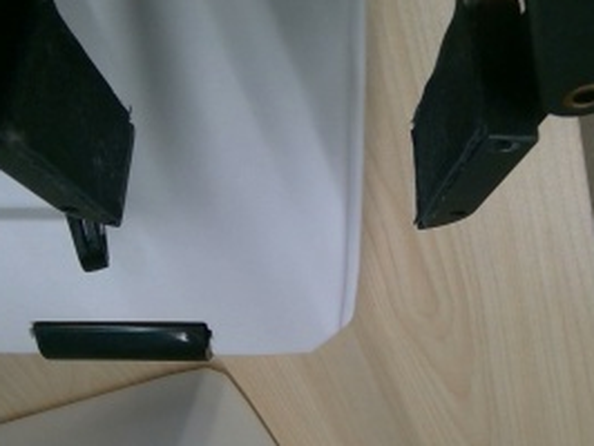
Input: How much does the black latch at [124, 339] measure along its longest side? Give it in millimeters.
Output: 66
